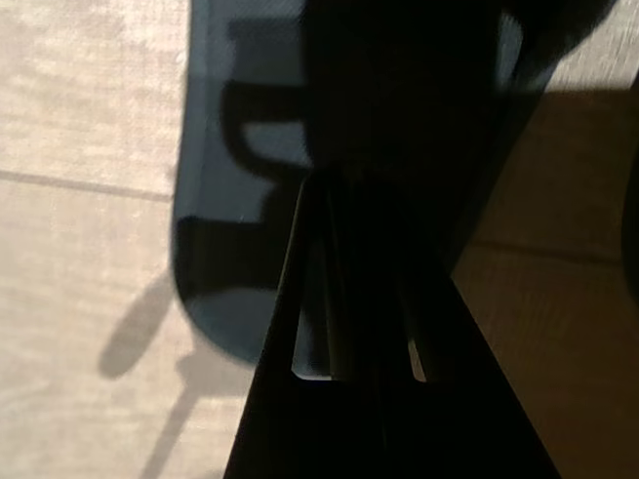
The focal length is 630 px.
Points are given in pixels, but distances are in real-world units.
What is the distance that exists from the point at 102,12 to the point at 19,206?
0.063 m

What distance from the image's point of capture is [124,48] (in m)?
0.157

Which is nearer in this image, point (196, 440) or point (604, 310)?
point (604, 310)

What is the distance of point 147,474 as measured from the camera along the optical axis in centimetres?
22.3

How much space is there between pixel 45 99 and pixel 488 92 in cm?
11.8

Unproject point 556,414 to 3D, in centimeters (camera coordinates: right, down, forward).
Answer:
(7.5, 5.5, 20.5)

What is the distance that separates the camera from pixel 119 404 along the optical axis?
210 mm

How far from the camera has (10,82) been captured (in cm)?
16.3

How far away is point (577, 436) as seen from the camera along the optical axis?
208 mm

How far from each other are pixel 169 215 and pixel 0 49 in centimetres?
6.2

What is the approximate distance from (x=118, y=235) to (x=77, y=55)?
0.170 ft

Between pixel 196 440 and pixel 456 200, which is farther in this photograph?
pixel 196 440

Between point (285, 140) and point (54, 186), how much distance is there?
67 millimetres

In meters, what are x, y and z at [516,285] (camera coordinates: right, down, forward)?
(0.057, 0.013, 0.187)

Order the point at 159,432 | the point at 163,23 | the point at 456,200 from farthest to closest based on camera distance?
1. the point at 159,432
2. the point at 456,200
3. the point at 163,23

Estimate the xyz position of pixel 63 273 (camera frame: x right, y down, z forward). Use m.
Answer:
(-0.077, 0.010, 0.188)

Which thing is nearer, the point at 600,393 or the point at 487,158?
the point at 487,158

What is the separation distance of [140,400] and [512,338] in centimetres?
12.0

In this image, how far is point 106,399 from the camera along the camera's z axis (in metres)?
0.209

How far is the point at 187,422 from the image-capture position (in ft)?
0.692

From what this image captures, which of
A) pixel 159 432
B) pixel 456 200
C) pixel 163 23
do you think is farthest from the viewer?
pixel 159 432

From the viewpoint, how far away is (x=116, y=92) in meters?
0.162

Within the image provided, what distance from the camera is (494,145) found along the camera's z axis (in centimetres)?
17.2
